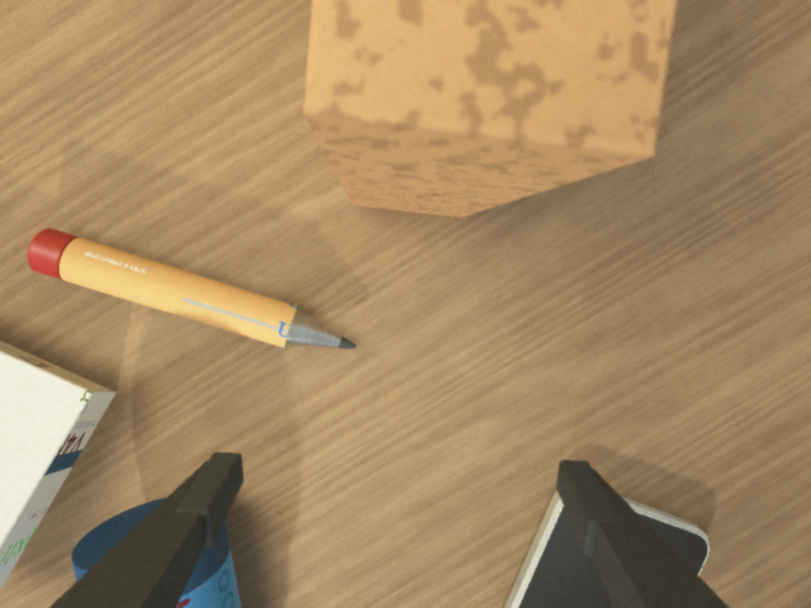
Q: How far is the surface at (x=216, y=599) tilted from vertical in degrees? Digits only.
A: 25
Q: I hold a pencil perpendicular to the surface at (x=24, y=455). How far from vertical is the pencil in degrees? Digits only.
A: 18
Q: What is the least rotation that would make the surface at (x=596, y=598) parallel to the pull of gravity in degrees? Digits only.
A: 90
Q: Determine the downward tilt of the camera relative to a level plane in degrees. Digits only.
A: 83
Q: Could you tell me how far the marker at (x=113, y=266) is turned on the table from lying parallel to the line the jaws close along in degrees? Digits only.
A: 17
